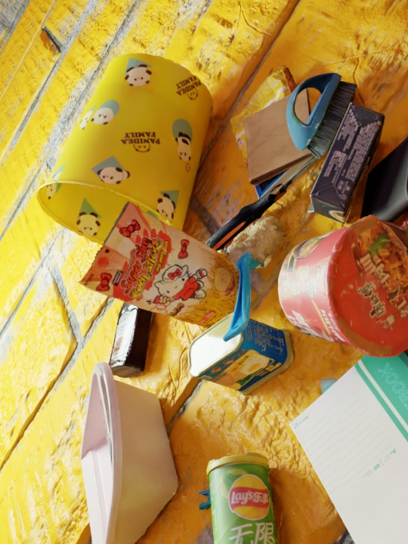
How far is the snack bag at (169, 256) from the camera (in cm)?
90.3
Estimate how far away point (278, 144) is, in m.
0.92
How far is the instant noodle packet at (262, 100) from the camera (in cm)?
100.5
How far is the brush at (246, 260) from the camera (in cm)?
83.5
